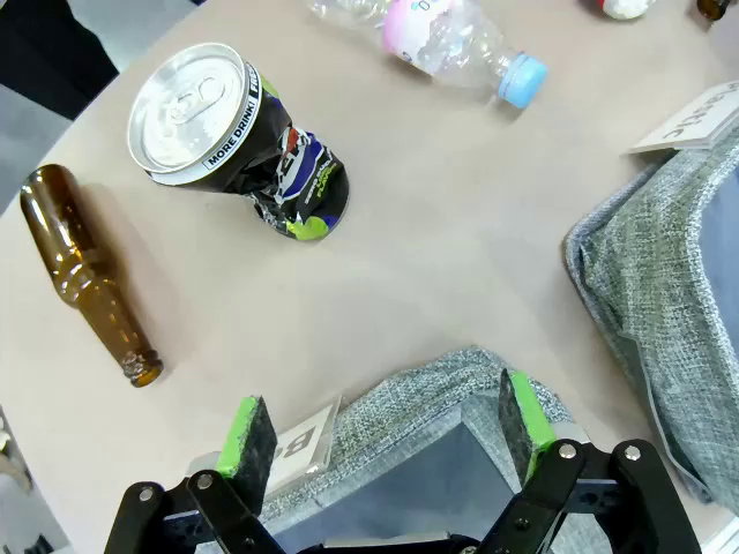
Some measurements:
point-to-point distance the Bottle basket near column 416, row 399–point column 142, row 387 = 20.3 cm
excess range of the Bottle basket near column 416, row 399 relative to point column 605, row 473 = 9.1 cm
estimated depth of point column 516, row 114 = 24.4 cm
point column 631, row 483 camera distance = 7.5 cm
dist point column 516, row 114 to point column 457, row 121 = 4.0 cm
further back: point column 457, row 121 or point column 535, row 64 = point column 457, row 121
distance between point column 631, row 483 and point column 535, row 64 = 22.1 cm
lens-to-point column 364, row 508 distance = 23.0 cm
